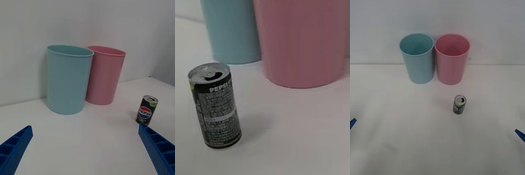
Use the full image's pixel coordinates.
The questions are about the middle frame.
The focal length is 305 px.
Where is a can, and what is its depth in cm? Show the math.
Pixel: (215, 106)
Endpoints: (207, 63), (224, 148)
Span in the image = √((224 − 207)² + (148 − 63)²) = 87 px
True span ≈ 11.3 cm
Depth = focal length × true span ÷ span in the image = 305 × 11.3 ÷ 87 = 39.6 cm
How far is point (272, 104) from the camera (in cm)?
47.8
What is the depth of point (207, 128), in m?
0.383
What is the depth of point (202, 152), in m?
0.399
